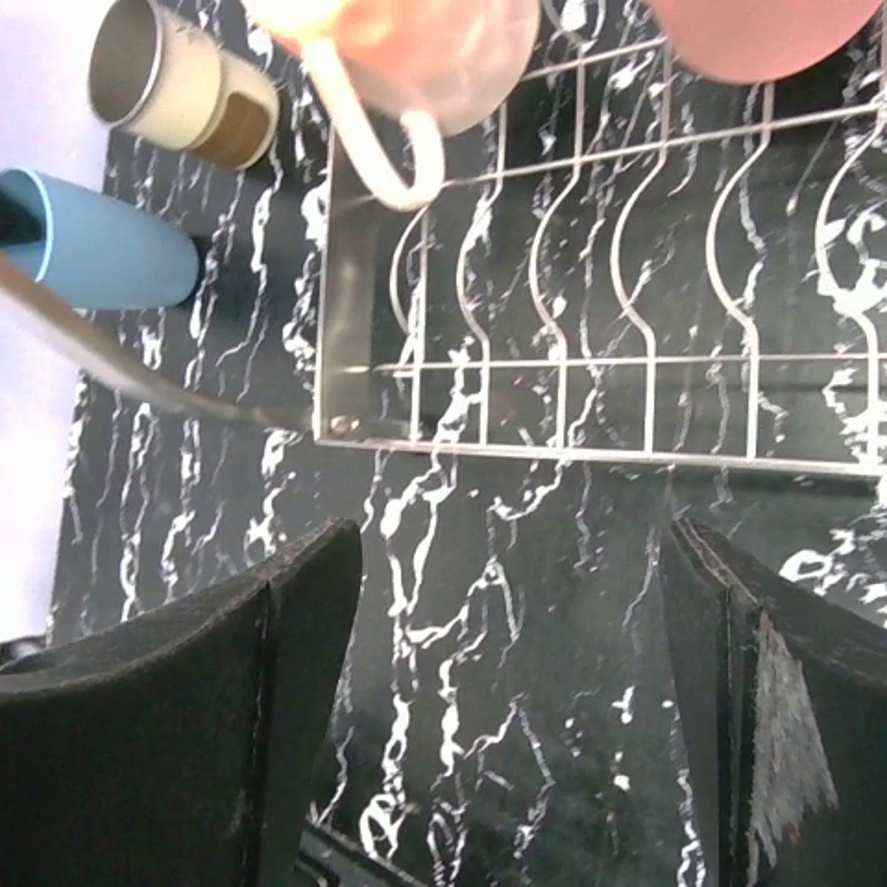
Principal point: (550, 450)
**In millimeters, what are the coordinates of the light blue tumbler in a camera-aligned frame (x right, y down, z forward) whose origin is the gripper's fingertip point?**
[-257, -134, 282]

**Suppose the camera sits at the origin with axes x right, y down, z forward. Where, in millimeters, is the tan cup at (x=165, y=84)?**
[-212, -202, 396]

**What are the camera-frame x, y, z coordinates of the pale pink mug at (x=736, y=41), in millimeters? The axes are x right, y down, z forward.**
[61, -135, 237]

